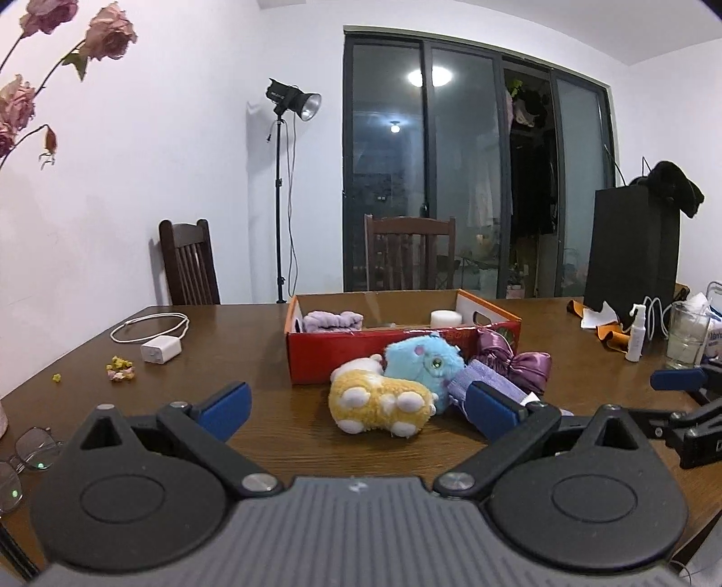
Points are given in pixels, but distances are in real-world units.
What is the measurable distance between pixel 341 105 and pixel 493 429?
2.209 meters

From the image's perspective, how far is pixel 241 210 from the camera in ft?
6.041

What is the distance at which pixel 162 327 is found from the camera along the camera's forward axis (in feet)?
2.097

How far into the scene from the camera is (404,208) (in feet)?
7.271

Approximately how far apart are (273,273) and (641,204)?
6.416ft

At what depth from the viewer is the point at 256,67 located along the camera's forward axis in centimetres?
175.4

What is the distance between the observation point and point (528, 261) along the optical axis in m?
2.564

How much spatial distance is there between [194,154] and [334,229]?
42.69 inches

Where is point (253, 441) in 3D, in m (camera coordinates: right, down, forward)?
(-0.104, 0.138, 0.301)

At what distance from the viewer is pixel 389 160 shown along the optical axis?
212.8cm

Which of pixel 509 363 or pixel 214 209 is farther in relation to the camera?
pixel 214 209

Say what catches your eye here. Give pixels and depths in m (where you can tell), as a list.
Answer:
- yellow plush [379,402]: 0.306 m
- red cardboard box [325,352]: 0.406 m
- glass [686,336]
- lavender cloth [332,322]: 0.567 m
- blue plush [422,361]: 0.352 m
- white roll [446,318]

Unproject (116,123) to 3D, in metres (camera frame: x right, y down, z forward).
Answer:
(-0.585, -0.430, 0.569)

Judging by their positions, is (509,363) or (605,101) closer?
(509,363)

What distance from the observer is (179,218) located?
102.2 cm

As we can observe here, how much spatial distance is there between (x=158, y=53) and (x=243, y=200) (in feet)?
3.984

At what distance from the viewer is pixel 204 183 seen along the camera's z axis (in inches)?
48.79

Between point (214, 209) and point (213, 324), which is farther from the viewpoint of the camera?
point (214, 209)
